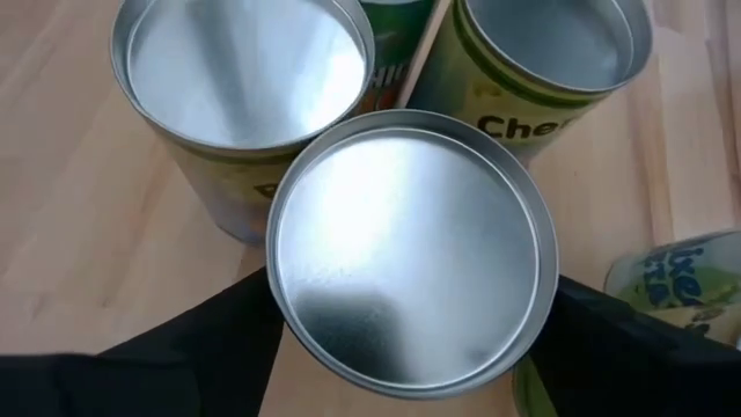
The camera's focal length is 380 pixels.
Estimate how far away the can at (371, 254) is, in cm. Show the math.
Real size ≈ 6.6 cm
Endpoints: (266, 254), (557, 254)
Size in the image = 557 - 266 = 291 px
Distance = focal length × real size / size in the image = 380 × 6.6 / 291 = 8.6 cm
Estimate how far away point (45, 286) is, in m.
0.16
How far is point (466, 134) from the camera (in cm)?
9.6
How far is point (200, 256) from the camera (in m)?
0.17
